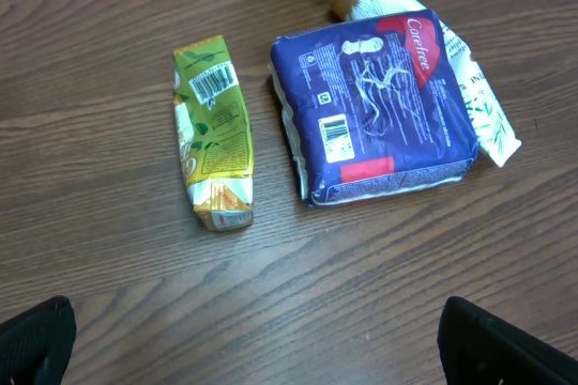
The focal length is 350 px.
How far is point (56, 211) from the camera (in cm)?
27.1
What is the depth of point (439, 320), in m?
0.086
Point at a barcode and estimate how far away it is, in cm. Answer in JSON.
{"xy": [217, 79], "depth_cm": 24.3}
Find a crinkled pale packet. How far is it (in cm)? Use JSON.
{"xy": [500, 143], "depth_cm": 26.8}
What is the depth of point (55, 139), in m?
0.288
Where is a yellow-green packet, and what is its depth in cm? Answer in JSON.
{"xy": [212, 119], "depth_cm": 25.0}
